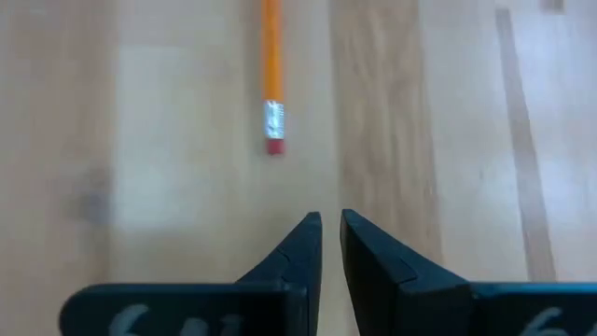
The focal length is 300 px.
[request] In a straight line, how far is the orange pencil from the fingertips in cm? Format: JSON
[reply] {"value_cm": 4.2}
